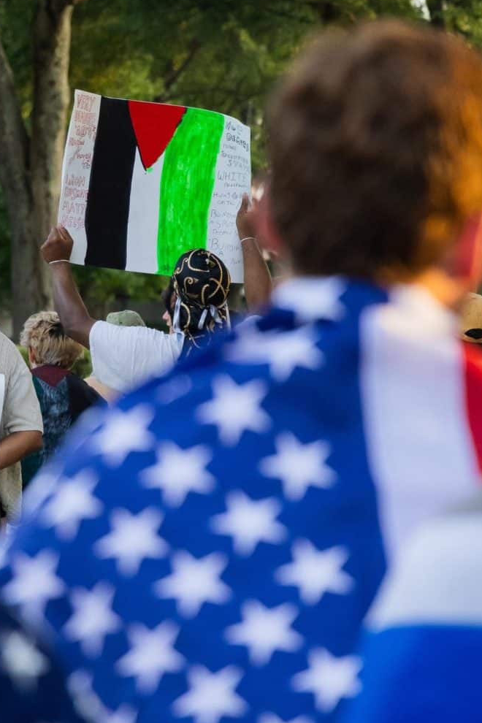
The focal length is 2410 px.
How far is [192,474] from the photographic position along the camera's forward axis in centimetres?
274

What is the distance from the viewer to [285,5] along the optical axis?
35406mm

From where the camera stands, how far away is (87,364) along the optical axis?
25.9 meters

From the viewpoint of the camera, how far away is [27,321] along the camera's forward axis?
12.3 m

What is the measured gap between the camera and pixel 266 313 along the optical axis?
2797mm

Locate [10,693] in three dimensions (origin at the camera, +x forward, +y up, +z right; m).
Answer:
(2.78, -0.38, -0.27)

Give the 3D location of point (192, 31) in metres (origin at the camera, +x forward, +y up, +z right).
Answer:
(36.31, 4.98, -0.73)

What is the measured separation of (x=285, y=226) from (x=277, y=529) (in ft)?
1.12

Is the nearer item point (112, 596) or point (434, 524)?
point (434, 524)

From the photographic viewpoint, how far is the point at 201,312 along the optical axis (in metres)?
8.49

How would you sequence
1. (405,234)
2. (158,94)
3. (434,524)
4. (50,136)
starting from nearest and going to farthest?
(434,524) < (405,234) < (50,136) < (158,94)

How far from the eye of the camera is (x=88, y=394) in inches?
460

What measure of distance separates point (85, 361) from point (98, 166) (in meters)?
16.0

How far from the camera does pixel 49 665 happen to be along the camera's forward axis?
2799 millimetres

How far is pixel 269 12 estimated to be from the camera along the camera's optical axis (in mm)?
35088

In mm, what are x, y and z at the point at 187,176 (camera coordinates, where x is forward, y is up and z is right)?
(10375, 797, -231)

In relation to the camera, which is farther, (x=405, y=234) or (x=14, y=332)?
(x=14, y=332)

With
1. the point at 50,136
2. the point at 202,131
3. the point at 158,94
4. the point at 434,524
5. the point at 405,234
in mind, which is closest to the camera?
the point at 434,524

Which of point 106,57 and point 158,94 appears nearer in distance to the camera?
point 106,57

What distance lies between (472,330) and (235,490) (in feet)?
22.3

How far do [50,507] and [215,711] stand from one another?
30 centimetres

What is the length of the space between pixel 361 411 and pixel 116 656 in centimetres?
42

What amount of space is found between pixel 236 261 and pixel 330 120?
23.4 ft
